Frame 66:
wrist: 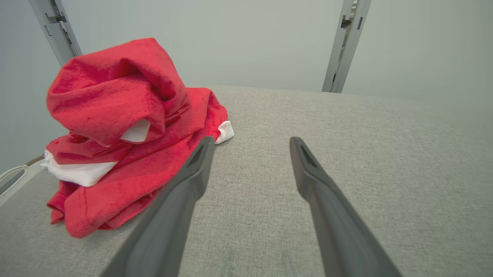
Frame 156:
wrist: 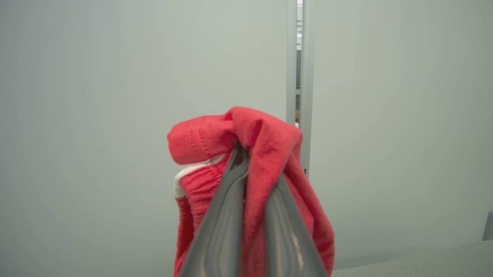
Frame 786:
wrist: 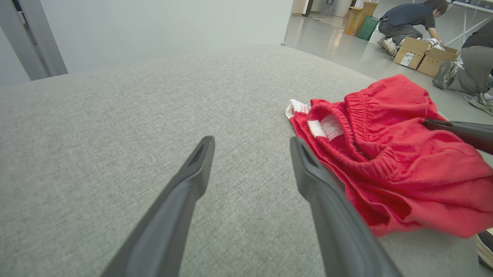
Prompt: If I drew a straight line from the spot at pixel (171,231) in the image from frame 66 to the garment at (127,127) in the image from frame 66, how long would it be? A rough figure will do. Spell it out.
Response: Twelve centimetres.

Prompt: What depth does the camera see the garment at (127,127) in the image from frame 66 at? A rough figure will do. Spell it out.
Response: Fifteen centimetres.

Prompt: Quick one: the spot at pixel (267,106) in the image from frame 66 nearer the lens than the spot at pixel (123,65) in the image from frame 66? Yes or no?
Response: No.

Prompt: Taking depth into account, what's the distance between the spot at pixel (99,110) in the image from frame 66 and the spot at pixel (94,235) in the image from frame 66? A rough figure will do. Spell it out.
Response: Twelve centimetres.

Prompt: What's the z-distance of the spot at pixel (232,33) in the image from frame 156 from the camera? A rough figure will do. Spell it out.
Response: Fifty-two centimetres.

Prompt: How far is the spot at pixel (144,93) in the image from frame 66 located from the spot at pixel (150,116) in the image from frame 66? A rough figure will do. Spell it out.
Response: Two centimetres.

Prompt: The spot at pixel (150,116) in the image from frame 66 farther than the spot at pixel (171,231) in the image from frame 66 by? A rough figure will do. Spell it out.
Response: Ten centimetres.

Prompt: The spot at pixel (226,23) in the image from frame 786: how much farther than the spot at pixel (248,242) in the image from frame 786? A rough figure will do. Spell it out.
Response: Sixty centimetres.

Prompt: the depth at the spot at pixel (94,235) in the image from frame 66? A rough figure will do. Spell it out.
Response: Seventeen centimetres.

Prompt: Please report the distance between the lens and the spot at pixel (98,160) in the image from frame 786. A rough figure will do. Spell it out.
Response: Thirteen centimetres.

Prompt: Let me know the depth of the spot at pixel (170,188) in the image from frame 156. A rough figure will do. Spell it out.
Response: Fifty-five centimetres.

